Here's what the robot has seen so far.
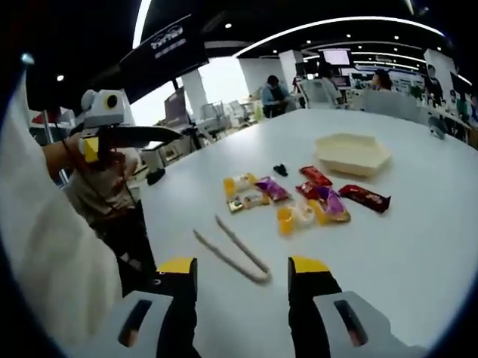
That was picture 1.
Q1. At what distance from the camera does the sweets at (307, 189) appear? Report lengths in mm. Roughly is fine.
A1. 255 mm

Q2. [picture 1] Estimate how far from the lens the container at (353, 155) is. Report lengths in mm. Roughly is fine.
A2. 317 mm

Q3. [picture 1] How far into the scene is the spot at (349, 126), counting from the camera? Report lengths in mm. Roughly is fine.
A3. 526 mm

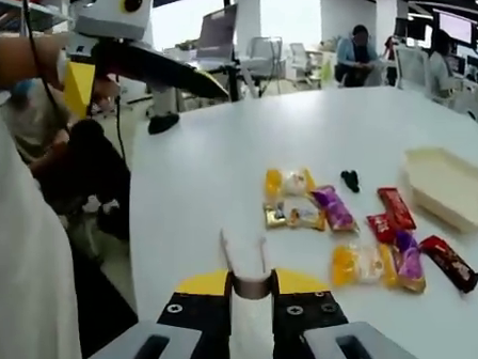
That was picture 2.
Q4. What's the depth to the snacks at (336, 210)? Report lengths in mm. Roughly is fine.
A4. 245 mm

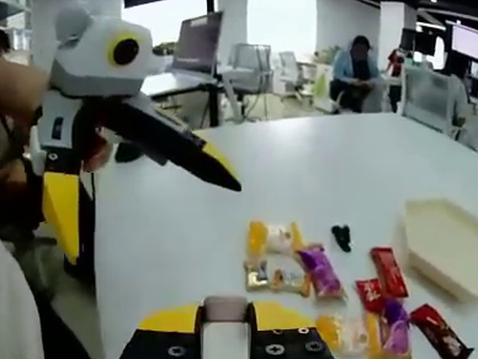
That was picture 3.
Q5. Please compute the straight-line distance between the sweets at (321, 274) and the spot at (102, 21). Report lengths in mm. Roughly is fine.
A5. 309 mm

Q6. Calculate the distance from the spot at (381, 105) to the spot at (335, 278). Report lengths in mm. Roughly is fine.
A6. 2709 mm

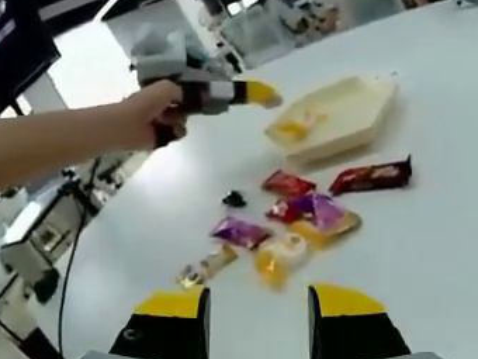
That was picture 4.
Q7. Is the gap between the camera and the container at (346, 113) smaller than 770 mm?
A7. yep

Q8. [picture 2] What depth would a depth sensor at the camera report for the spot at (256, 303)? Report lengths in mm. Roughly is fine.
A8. 182 mm

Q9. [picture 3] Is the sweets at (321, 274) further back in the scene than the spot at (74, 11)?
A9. yep

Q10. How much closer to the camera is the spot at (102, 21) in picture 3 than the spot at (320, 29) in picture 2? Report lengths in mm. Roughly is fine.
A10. 3846 mm

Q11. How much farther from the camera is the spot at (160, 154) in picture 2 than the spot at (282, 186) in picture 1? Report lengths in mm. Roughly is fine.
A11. 134 mm

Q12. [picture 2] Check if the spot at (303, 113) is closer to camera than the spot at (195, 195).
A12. nope

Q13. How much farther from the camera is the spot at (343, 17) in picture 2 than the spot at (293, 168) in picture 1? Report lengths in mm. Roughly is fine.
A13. 3571 mm

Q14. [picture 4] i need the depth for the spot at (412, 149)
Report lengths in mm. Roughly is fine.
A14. 295 mm

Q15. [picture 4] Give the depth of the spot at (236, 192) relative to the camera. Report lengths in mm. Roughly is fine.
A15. 428 mm

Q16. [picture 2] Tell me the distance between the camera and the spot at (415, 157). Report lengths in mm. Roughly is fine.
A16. 310 mm

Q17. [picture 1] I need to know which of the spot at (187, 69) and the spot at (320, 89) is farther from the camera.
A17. the spot at (320, 89)

